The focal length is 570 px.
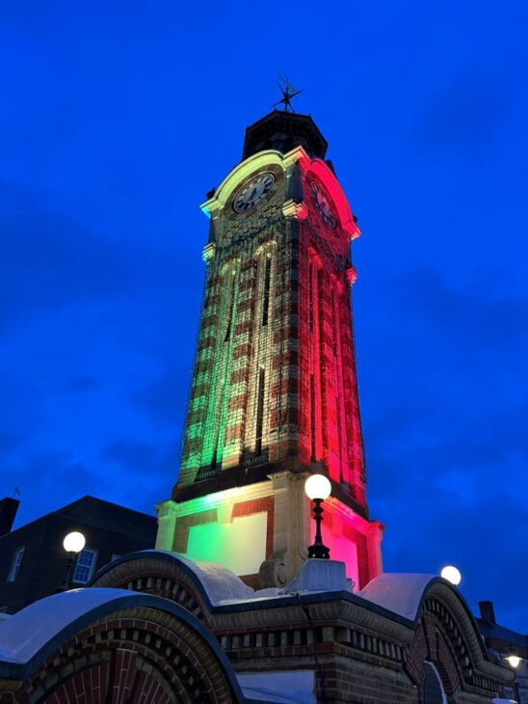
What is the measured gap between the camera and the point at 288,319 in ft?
72.4

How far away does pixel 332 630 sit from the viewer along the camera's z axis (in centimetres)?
944

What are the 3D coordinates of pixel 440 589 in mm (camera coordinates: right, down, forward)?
(4248, 5707, 13641)

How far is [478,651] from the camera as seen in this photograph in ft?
48.8

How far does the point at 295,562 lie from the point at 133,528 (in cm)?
2423

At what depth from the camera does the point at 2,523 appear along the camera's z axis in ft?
127

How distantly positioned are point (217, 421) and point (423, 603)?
1117cm

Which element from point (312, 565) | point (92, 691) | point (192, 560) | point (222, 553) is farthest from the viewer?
point (222, 553)

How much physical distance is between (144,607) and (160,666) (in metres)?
1.20

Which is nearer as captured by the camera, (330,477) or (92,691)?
(92,691)

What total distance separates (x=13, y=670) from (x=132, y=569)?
8.68m

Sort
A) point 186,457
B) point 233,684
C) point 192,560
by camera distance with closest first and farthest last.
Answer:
point 233,684, point 192,560, point 186,457

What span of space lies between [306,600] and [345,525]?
409 inches

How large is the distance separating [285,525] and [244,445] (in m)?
4.24

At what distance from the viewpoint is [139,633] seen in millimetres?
7129

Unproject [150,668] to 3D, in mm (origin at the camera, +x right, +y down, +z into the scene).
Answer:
(-1450, 4053, 7270)

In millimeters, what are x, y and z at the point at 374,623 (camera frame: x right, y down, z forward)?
(1978, 4863, 10180)

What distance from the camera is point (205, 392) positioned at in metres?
22.8

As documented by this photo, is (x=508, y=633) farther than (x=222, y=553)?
Yes

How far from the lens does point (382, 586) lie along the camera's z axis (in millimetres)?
12805

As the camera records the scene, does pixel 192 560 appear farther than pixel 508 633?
No

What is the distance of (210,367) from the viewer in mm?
23594

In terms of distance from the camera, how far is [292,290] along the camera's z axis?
74.7 ft
